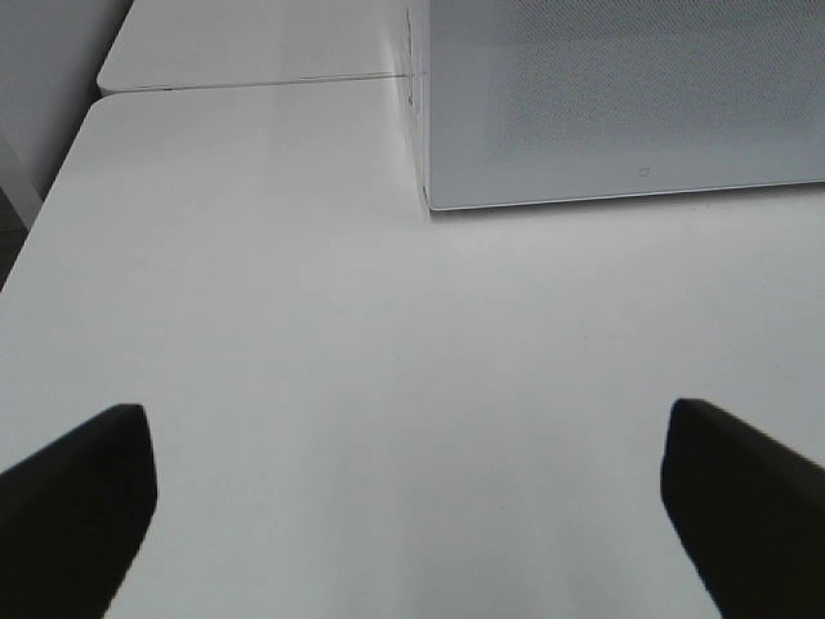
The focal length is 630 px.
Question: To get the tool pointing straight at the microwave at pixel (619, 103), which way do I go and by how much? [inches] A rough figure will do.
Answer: right 6 / up 1

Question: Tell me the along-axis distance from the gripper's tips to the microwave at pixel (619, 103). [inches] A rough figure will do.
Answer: 15

